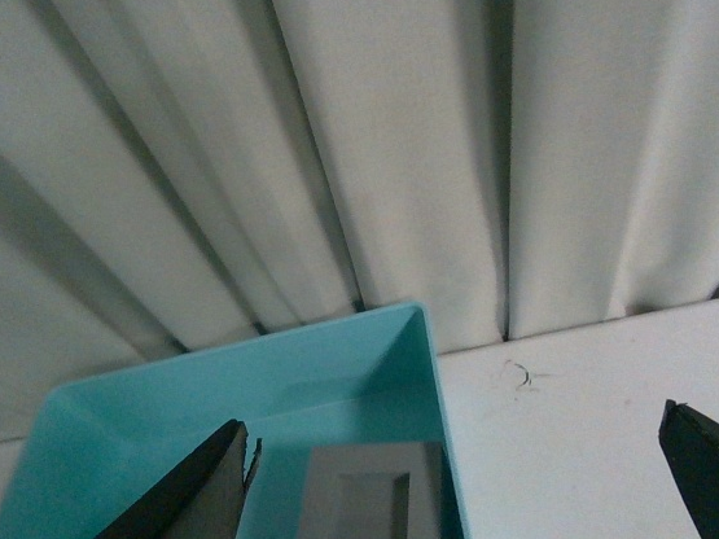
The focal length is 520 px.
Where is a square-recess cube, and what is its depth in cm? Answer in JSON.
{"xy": [368, 520], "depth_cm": 30.8}
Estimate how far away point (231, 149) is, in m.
0.267
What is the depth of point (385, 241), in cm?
33.9
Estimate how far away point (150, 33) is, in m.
0.217
